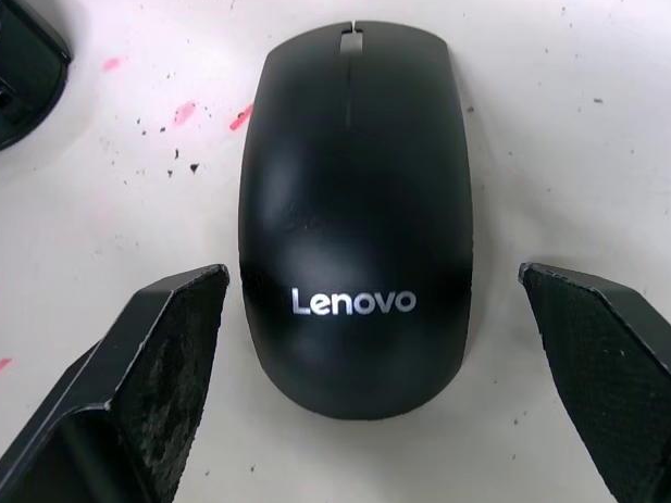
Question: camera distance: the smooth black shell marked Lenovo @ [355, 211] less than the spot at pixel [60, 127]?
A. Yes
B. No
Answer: A.

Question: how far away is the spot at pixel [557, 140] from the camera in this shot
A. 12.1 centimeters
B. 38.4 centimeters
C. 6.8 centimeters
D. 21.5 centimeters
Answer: A.

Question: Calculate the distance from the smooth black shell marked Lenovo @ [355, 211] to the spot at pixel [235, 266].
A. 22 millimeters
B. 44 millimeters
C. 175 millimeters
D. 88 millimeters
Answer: B.

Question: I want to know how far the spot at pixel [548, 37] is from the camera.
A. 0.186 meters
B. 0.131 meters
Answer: B.

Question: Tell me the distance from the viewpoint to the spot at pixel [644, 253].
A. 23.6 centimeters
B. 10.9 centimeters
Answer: B.

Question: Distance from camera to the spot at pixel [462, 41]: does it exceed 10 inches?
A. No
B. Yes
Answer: A.

